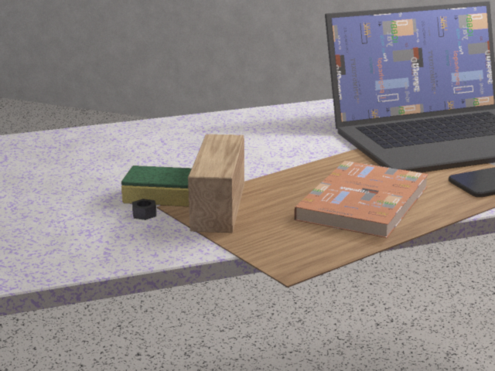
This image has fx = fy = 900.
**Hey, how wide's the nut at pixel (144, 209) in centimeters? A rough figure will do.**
approximately 3 centimeters

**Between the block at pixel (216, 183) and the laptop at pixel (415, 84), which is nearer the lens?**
the block

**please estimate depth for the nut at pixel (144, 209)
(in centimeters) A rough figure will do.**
approximately 122 centimeters

